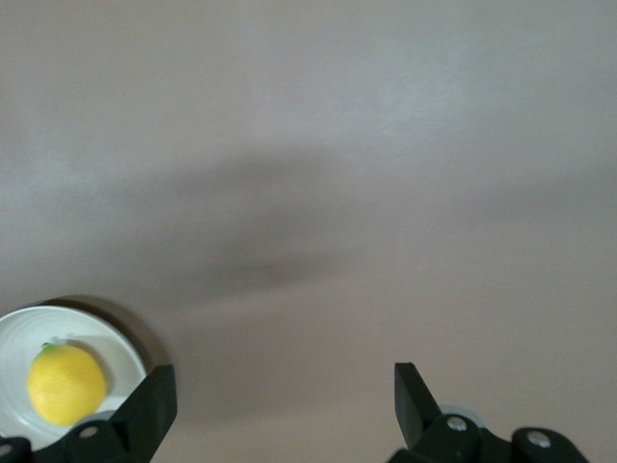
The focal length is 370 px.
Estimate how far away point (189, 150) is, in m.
0.369
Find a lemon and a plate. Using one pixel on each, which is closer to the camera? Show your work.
Lemon: pixel (66, 384), depth ~ 37.4 cm
Plate: pixel (19, 333), depth ~ 41.2 cm
Compare the depths: 37.4 < 41.2
Closer to the camera: lemon
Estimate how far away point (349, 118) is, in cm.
35.5
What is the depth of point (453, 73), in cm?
34.1
